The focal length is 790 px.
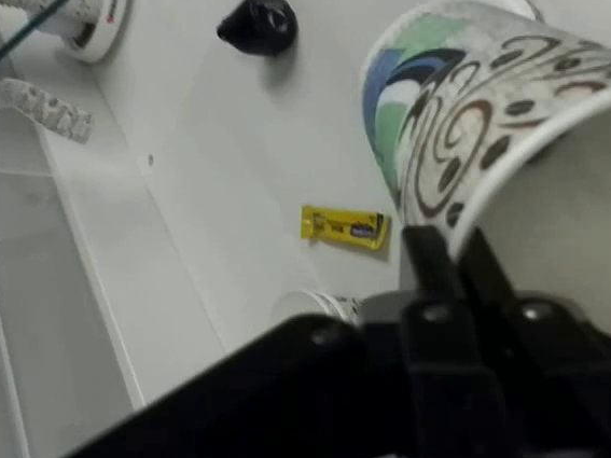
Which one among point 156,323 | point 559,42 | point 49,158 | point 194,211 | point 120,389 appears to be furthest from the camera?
point 49,158

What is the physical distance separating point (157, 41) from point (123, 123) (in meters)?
0.142

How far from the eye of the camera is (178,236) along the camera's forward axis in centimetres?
92.4

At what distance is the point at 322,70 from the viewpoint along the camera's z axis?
69.4 cm

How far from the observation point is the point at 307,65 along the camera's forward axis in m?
0.714

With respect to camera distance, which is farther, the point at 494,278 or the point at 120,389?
the point at 120,389

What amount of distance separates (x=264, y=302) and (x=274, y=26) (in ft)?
0.852

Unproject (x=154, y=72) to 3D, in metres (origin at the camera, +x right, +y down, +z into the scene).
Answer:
(-0.194, -0.201, 1.004)

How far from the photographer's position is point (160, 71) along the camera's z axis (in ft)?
3.250

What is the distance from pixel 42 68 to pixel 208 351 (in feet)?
1.869

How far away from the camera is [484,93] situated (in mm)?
174

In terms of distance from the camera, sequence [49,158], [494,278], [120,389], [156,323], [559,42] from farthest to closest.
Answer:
1. [49,158]
2. [156,323]
3. [120,389]
4. [559,42]
5. [494,278]

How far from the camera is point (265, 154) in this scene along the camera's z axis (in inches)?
30.32

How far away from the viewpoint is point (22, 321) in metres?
0.754

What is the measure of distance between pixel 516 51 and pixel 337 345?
98mm

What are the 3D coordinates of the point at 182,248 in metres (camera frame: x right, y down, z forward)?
(-0.142, 0.022, 0.914)

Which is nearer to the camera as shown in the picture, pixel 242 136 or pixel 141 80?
pixel 242 136

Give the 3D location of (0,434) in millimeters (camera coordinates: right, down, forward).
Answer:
(-246, 165, 648)

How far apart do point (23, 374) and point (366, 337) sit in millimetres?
639

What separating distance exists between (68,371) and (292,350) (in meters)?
0.658

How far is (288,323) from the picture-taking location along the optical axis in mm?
126

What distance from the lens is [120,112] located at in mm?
1096

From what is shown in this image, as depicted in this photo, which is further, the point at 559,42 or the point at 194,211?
the point at 194,211
